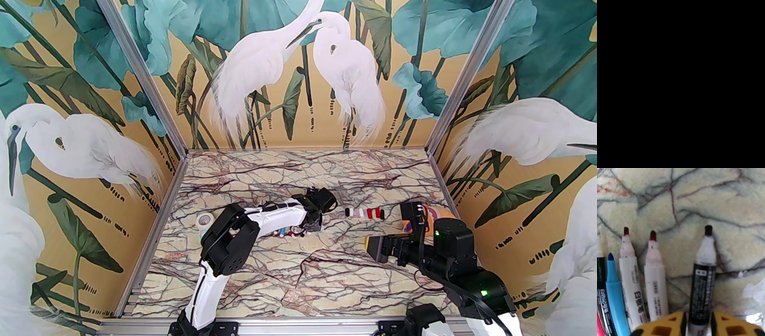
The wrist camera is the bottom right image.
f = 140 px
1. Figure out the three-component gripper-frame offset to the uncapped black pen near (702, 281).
Looks like 0.7cm right, 2.7cm up and 0.3cm forward.
